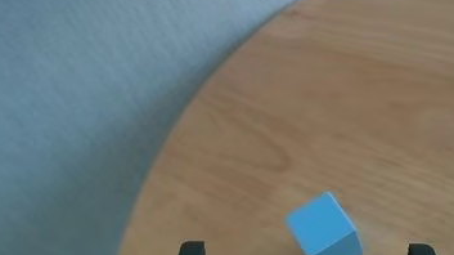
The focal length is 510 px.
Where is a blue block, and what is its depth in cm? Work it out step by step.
Position in the image: (322, 227)
Edge pixels: (303, 248), (350, 220)
Size in the image = sqrt((350 - 303)**2 + (248 - 220)**2) = 55 px
True size ~ 3.0 cm
Depth = focal length * true size / size in the image = 510 * 3.0 / 55 = 27.8 cm
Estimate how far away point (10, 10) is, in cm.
35.2
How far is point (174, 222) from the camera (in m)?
0.340
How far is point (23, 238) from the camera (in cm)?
48.0
